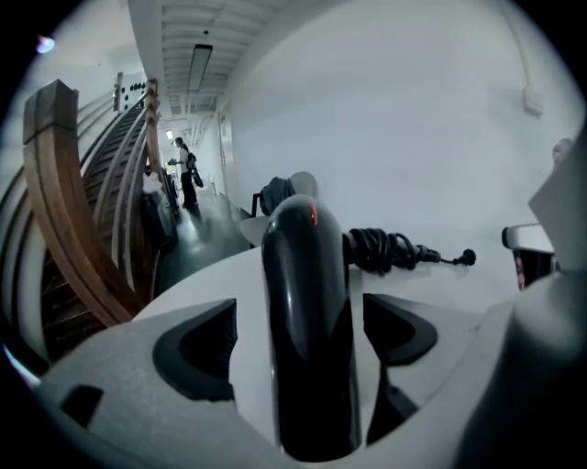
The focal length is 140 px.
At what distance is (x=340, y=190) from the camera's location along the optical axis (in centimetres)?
82.8

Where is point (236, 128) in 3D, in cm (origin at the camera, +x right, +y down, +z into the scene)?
(-93.1, -161.1, 173.3)

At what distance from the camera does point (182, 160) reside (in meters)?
2.295

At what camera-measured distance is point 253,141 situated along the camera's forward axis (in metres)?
1.448

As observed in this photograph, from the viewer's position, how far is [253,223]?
1038 mm

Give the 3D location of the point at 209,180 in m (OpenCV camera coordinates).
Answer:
(-2.948, -1.772, 4.077)

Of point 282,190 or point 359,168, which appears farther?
point 282,190

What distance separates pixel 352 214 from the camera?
2.675 feet

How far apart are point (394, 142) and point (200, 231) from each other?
7.775 ft

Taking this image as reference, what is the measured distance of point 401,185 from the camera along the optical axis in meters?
0.549

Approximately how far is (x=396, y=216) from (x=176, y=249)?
2.211m

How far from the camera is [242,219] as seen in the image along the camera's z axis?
2214 millimetres

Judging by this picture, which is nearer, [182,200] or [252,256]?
[252,256]

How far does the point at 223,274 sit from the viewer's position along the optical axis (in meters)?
0.185

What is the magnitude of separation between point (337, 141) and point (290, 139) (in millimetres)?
467

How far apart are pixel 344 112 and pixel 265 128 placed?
0.912 m

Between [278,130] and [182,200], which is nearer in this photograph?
[278,130]
